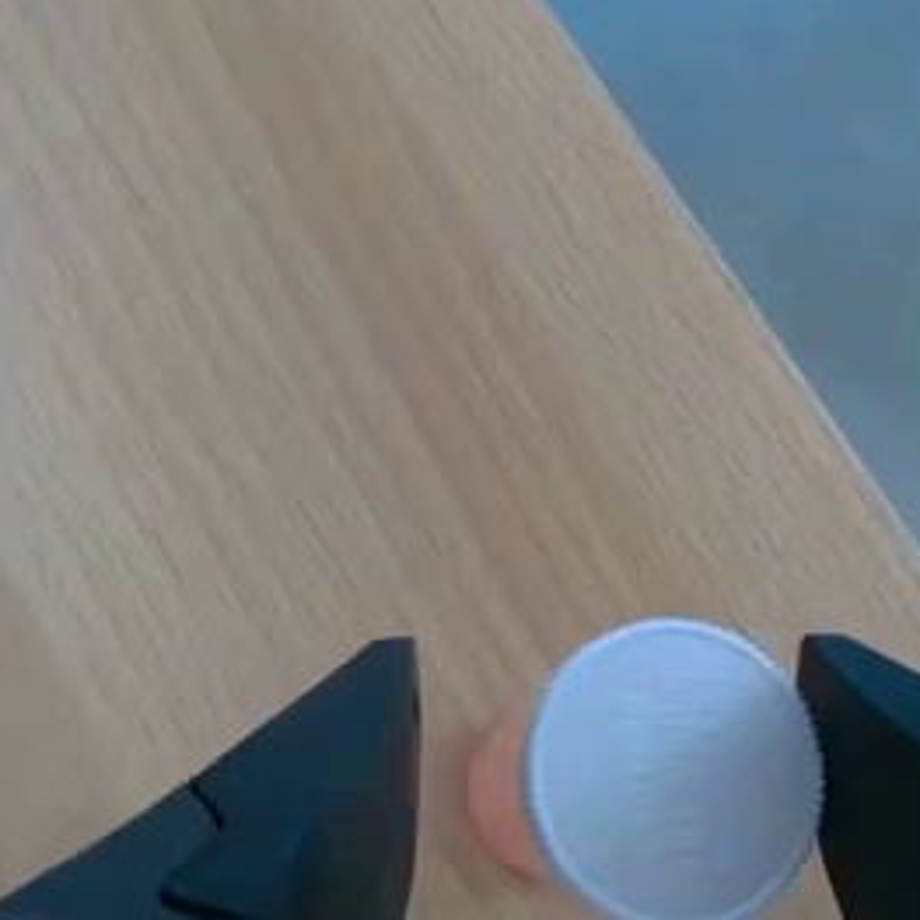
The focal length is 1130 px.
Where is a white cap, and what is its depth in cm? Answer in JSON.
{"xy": [673, 743], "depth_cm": 9.5}
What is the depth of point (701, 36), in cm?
142.0
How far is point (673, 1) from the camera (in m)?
1.428
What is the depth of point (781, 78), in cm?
142.3
